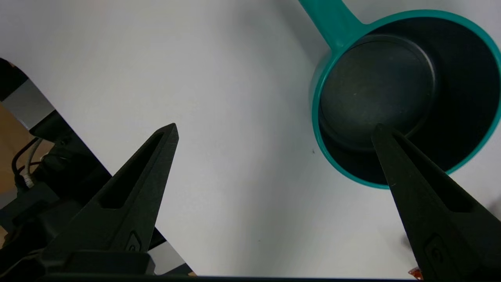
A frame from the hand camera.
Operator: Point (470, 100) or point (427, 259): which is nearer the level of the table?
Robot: It's point (470, 100).
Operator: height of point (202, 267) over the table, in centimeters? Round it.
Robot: Its height is 0 centimeters.
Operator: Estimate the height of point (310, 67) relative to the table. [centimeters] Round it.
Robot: Its height is 0 centimeters.
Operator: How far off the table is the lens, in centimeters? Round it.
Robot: The camera is at 23 centimeters.
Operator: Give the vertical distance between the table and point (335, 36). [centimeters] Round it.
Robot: Its height is 7 centimeters.
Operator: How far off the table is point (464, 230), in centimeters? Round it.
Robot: It's 17 centimeters up.
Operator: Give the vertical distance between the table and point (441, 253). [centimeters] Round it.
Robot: Its height is 16 centimeters.
